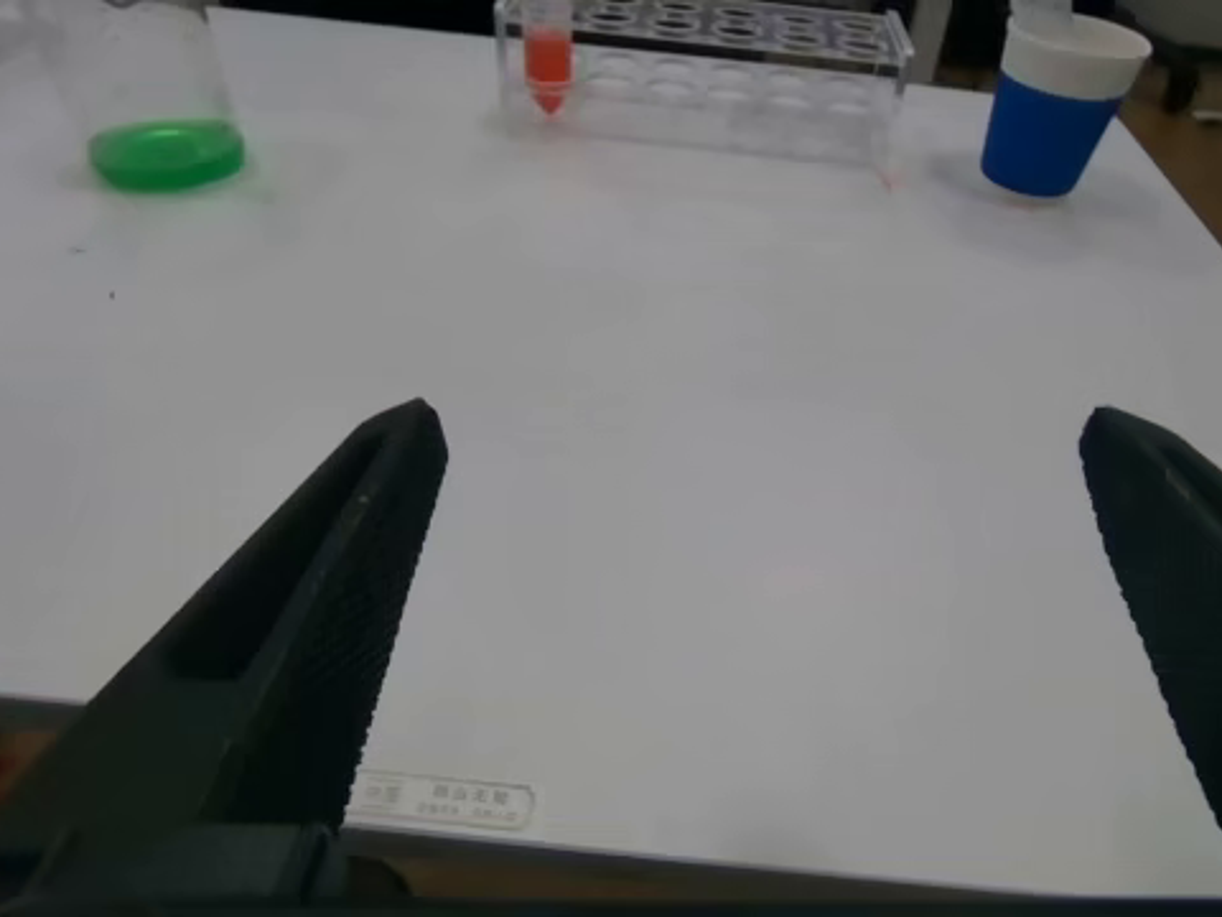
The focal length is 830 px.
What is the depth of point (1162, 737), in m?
0.247
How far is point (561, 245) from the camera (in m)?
0.421
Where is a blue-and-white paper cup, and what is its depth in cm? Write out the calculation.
Position in the image: (1073, 64)
Edge pixels: (997, 93), (1112, 116)
Size in pixels = sqrt((1112 - 997)^2 + (116 - 93)^2) = 117 px
Physical size ≈ 6.4 cm
Distance from the camera = focal length * physical size / size in pixels = 830 * 6.4 / 117 = 45.4 cm
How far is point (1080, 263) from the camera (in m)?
0.452
